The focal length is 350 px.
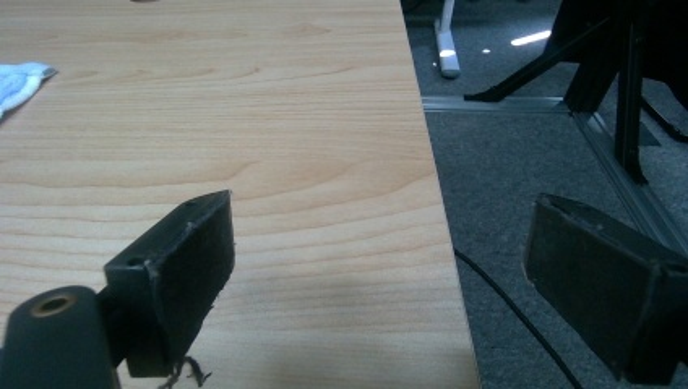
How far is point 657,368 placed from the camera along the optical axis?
0.062 m

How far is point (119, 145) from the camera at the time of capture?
0.194 m

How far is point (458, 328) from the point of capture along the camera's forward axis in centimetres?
12.1

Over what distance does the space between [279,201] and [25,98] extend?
7.98 inches

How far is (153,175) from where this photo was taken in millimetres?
176

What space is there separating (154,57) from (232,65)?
6.5 centimetres

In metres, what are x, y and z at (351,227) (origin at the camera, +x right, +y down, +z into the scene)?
(0.003, 0.014, 0.151)

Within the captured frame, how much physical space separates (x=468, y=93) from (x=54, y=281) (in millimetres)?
1405

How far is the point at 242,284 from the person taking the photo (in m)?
0.134

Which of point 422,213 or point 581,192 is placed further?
point 581,192

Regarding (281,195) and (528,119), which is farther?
(528,119)

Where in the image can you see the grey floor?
[520,177]

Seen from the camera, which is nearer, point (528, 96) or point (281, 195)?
point (281, 195)

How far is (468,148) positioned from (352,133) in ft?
3.475

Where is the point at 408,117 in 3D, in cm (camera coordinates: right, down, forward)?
(3.7, -4.4, 20.4)

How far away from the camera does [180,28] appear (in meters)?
0.300

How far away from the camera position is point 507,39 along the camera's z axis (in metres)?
1.639

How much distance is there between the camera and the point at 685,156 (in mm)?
1103
